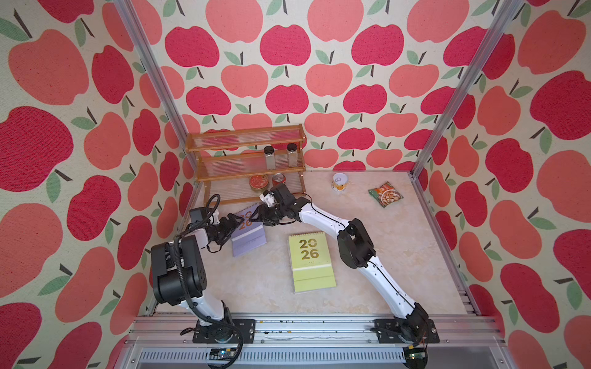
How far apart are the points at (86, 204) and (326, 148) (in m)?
0.949
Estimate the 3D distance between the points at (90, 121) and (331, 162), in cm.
97.5
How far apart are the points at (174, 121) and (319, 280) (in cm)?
90.4
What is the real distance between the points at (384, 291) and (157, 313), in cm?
78.6
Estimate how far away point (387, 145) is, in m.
1.149
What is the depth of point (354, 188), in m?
1.156
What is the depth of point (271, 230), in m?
1.010
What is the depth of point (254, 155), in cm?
116.9
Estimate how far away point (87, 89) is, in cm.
58.8
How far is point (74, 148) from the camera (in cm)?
55.2
